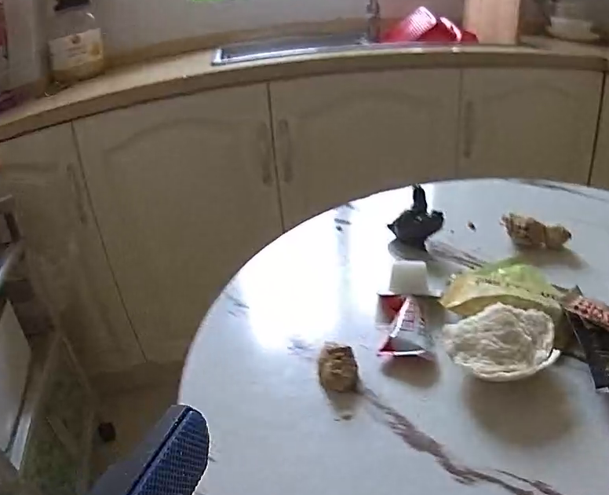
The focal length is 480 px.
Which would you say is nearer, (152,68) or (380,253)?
(380,253)

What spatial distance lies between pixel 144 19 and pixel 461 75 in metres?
0.965

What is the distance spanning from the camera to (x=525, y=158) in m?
1.169

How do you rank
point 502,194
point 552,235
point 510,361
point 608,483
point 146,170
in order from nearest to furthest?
point 608,483
point 510,361
point 552,235
point 502,194
point 146,170

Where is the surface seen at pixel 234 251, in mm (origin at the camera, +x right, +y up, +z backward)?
(-165, -7, -1164)

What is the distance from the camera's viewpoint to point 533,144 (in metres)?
1.154

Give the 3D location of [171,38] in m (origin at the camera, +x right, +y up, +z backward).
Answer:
(-0.436, 0.634, -1.416)

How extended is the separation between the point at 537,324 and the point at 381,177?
85.6 centimetres

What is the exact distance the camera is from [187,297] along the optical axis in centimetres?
120.0

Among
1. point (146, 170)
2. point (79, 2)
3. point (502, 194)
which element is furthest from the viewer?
point (79, 2)

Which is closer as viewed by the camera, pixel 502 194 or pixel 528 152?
pixel 502 194

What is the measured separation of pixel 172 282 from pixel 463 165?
2.466ft

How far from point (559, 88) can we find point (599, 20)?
76.9 centimetres

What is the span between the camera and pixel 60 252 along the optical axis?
1036 millimetres

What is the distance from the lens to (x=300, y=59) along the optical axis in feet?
3.291

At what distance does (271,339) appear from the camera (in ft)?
1.200

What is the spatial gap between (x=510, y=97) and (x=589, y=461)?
1.036 metres

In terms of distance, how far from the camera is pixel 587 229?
458 mm

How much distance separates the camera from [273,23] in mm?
1453

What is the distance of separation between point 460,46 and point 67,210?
97.8cm

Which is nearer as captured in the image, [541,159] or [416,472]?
[416,472]

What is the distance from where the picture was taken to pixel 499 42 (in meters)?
1.199

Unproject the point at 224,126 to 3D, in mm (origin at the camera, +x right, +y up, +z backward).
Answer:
(-176, 251, -1029)
